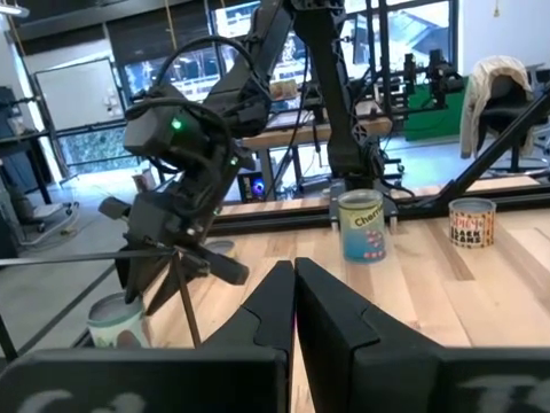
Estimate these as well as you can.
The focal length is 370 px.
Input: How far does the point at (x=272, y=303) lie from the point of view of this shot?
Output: The camera is 3.0 in from the point at (x=272, y=303).
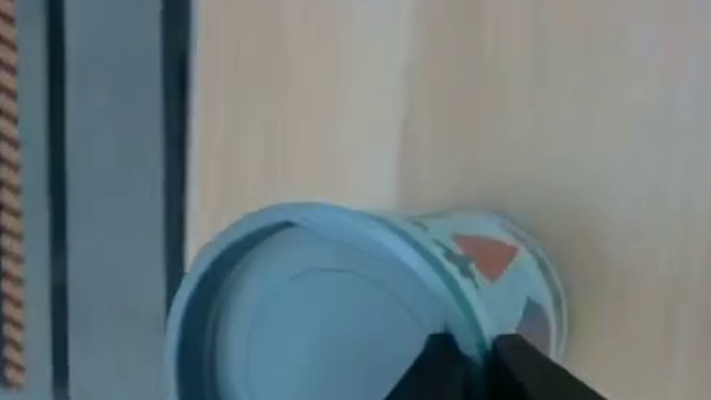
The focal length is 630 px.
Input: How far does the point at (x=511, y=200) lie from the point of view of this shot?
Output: The camera is 7.0 in from the point at (x=511, y=200).
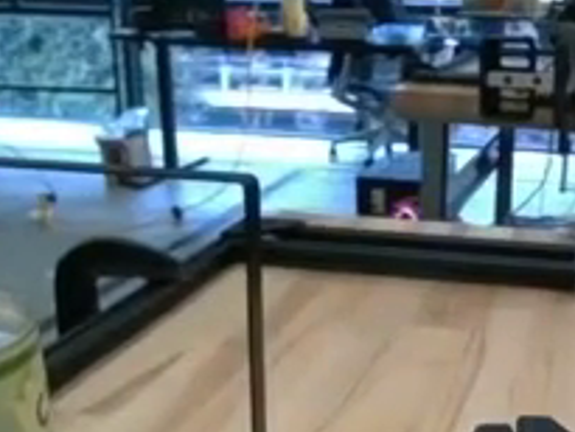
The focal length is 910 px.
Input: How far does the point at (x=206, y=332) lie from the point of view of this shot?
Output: The camera is 26.2 in from the point at (x=206, y=332).
